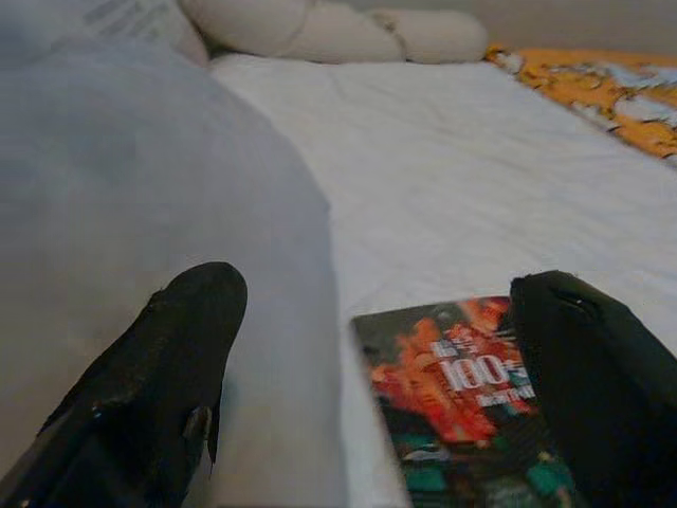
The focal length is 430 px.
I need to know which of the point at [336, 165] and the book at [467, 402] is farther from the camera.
The point at [336, 165]
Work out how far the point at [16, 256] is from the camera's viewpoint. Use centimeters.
10.6 centimeters
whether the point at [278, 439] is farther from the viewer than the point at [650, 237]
No
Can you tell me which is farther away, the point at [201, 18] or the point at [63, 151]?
The point at [201, 18]
